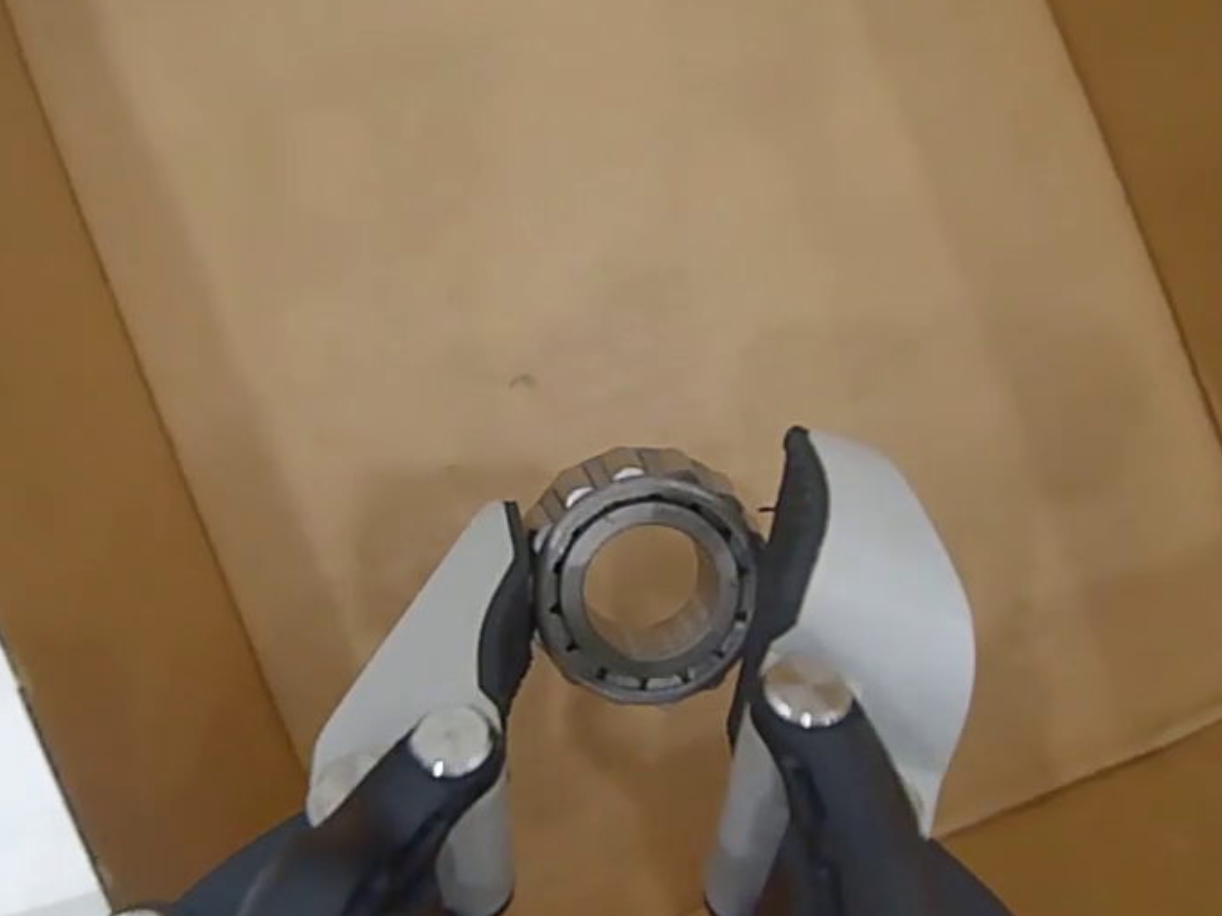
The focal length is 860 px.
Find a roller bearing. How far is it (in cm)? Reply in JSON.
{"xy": [630, 495], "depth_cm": 11.8}
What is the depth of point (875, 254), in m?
0.169
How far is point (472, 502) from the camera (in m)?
0.178
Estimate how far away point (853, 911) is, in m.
0.068
